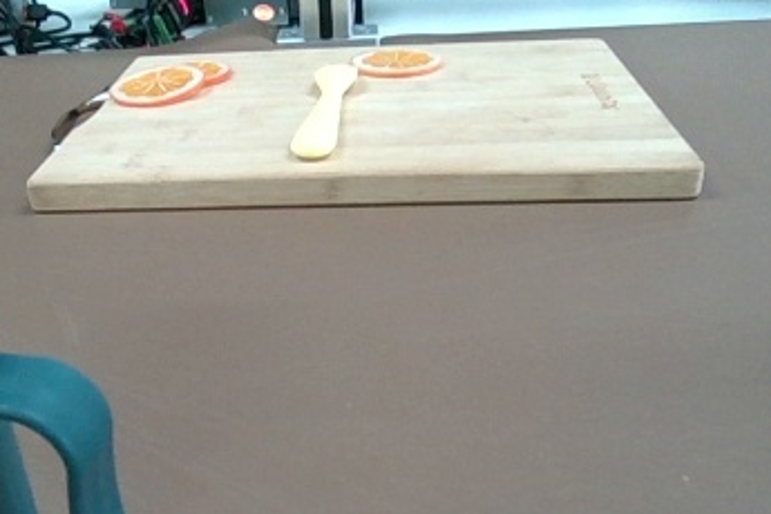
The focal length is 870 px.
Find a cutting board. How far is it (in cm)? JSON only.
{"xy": [519, 121], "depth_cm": 46.3}
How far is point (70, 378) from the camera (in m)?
0.167
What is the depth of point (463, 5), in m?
0.808
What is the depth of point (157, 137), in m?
0.475
